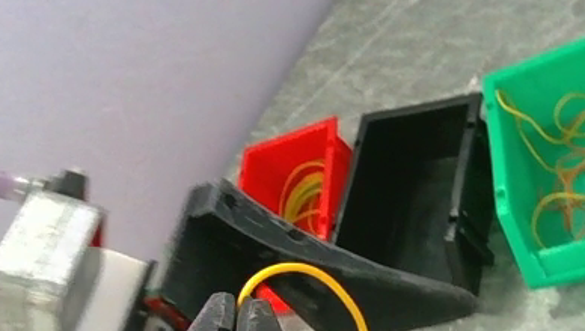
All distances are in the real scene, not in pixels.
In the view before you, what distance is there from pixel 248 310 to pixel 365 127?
1.658ft

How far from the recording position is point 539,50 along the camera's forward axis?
65.7cm

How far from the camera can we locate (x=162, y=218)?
0.83m

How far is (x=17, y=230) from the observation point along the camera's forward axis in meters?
0.20

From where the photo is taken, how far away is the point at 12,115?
0.69 meters

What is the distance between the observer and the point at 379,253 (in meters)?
0.62

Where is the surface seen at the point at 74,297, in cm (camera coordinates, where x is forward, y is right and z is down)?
(20.0, -6.9, 4.1)

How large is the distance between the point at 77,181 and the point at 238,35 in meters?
0.67

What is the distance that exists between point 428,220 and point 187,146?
35.1 centimetres

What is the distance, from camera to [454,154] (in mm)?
634

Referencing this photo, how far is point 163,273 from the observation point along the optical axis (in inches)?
9.65

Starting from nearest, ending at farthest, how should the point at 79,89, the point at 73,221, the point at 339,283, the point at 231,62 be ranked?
the point at 73,221 < the point at 339,283 < the point at 79,89 < the point at 231,62

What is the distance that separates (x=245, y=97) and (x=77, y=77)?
0.23m

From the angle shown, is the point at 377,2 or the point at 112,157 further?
the point at 377,2

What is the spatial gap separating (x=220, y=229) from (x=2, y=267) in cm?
9.4

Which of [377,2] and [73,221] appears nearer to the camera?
[73,221]

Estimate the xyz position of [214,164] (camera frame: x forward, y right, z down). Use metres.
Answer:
(0.871, -0.104, 0.001)

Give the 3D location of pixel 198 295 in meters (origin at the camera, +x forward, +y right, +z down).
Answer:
(0.250, -0.037, 0.051)

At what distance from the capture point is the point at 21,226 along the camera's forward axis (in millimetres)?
200

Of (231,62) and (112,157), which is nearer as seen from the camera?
(112,157)

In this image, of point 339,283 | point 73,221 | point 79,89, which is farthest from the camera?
point 79,89

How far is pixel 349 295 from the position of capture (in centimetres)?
27.6

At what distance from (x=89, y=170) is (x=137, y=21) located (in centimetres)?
18.1
